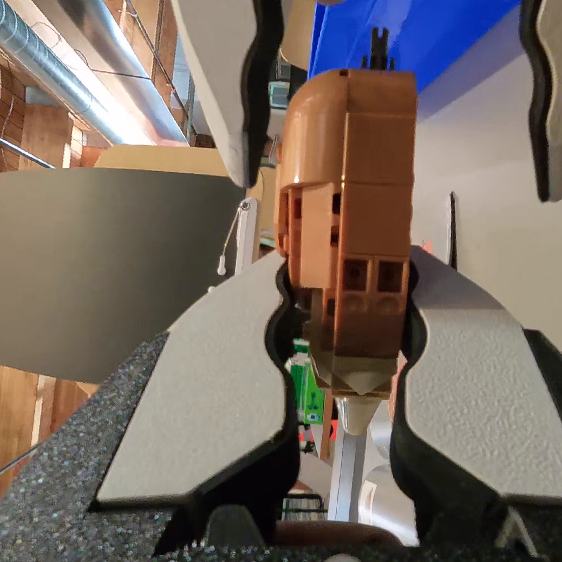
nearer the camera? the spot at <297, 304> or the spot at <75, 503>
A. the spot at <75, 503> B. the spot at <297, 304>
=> A.
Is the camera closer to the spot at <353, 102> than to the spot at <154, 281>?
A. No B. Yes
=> B.
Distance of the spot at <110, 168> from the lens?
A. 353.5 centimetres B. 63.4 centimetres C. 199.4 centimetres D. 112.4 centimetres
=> B.
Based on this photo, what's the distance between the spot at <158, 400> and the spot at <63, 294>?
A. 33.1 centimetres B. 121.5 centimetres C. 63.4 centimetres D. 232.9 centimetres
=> C.
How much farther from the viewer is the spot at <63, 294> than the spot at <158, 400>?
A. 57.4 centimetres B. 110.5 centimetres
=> A.
